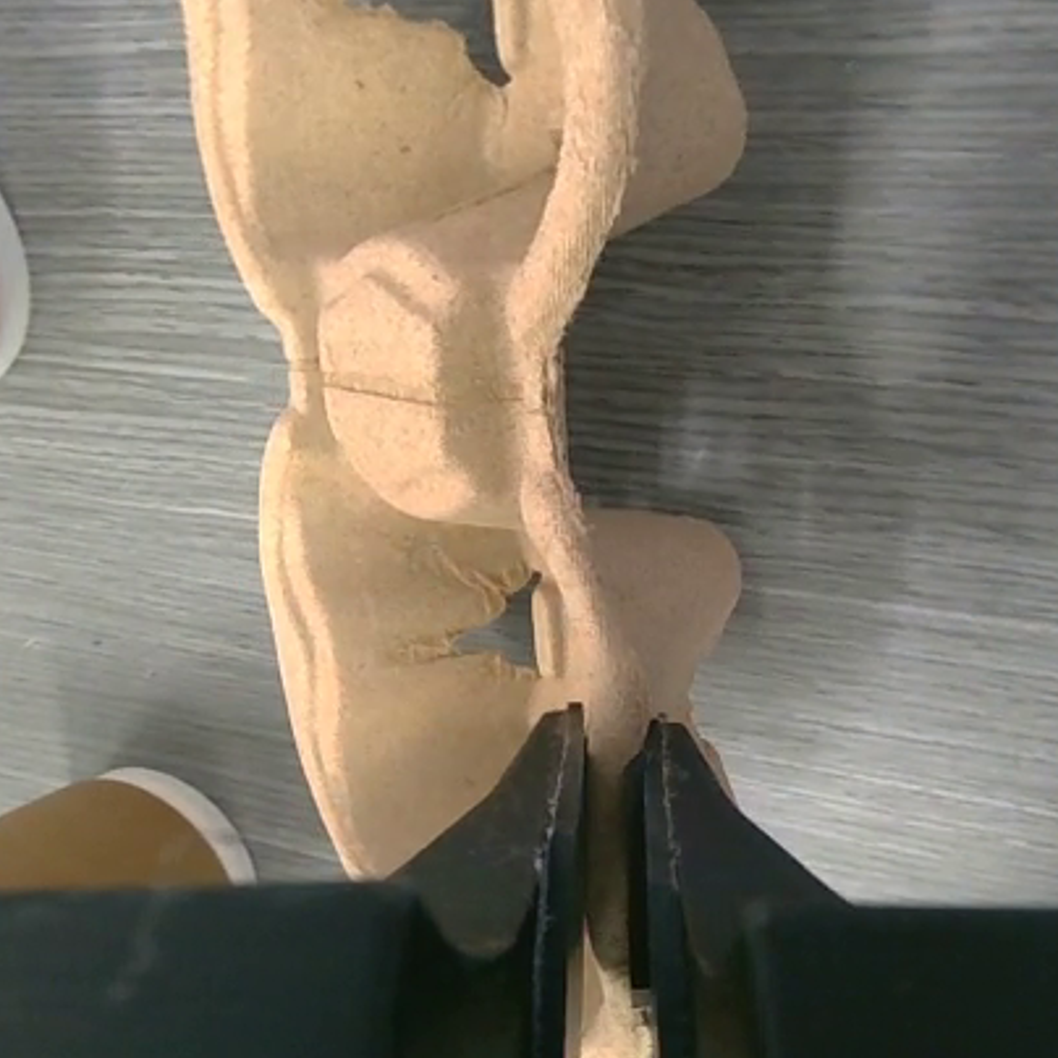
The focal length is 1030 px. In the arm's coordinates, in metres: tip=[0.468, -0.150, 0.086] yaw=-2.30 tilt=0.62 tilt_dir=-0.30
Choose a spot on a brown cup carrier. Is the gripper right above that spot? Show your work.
Brown cup carrier: at (417, 336)
Where the gripper would land: (720, 606)
Error right in the picture ≈ -0.024 m
Error up in the picture ≈ 0.057 m
Picture right, in the arm's axes = (cos(yaw), sin(yaw)) = (cos(-2.30), sin(-2.30)) = (-0.666, -0.746)
Picture up, in the arm's axes = (-sin(yaw), cos(yaw)) = (0.746, -0.666)
Move = error right · picture right + error up · picture up = -0.024 · (-0.666, -0.746) + 0.057 · (0.746, -0.666) = (0.059, -0.020) m
Target = tip + move = (0.468, -0.150) + (0.059, -0.020) = (0.527, -0.170) m
Length of the move = √(0.059² + (-0.020)²) = 0.062 m
Lined up (within 0.02 m)? 0.062 ≥ 0.02, so no
